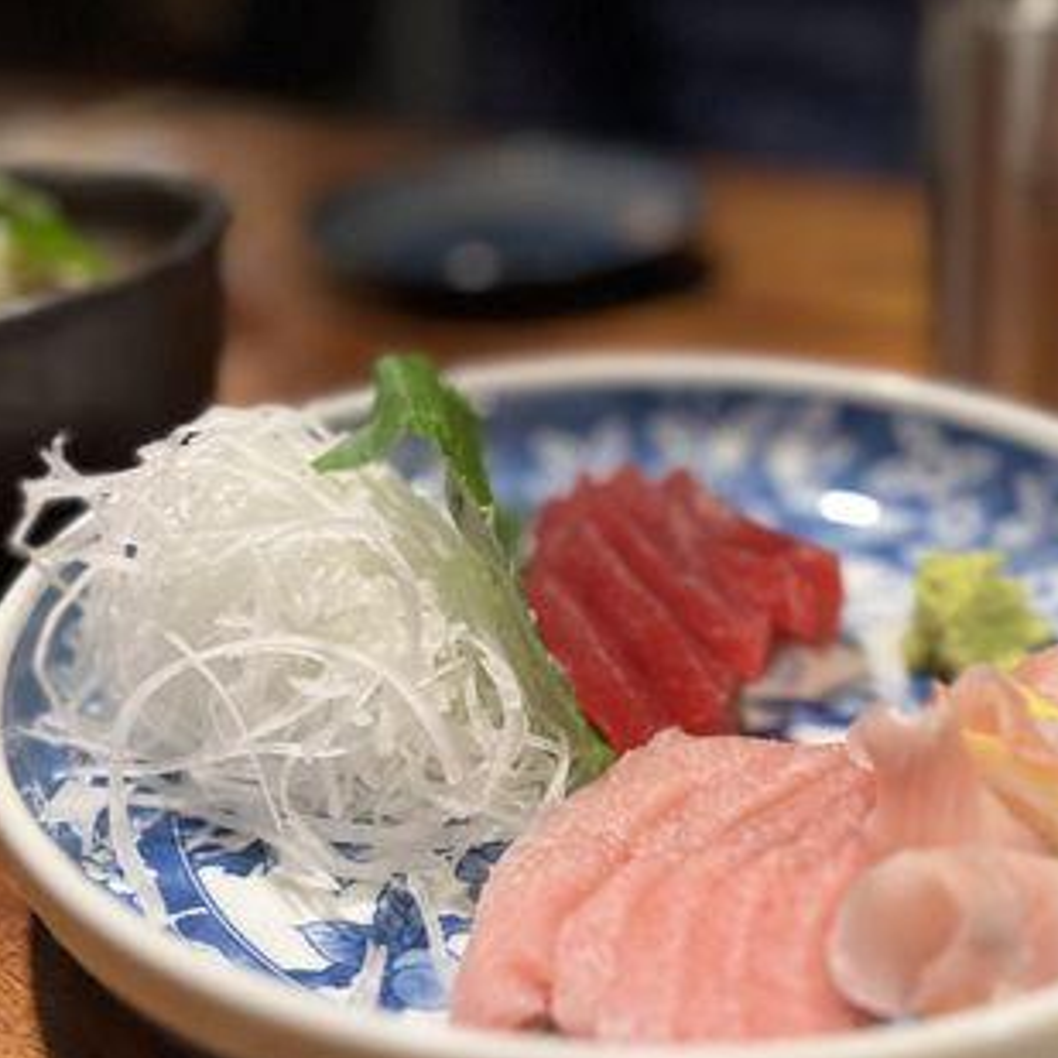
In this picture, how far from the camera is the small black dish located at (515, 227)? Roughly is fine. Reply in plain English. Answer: Along the camera's viewing axis, the small black dish located at (515, 227) is 66 centimeters out.
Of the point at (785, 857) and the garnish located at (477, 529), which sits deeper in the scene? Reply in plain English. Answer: Between the point at (785, 857) and the garnish located at (477, 529), the greater distance from the camera belongs to the garnish located at (477, 529).
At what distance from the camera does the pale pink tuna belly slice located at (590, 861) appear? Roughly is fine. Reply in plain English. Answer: Along the camera's viewing axis, the pale pink tuna belly slice located at (590, 861) is 33 centimeters out.
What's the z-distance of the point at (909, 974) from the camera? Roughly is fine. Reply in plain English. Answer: The image puts the point at (909, 974) at a depth of 30 centimeters.
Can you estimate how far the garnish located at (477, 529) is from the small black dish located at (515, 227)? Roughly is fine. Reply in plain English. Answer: The distance of the small black dish located at (515, 227) from the garnish located at (477, 529) is about 30 centimeters.
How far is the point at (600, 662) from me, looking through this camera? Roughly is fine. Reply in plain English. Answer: The point at (600, 662) is at a depth of 38 centimeters.
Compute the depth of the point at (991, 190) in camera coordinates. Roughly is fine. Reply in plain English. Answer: The point at (991, 190) lies at roughly 52 centimeters from the camera.
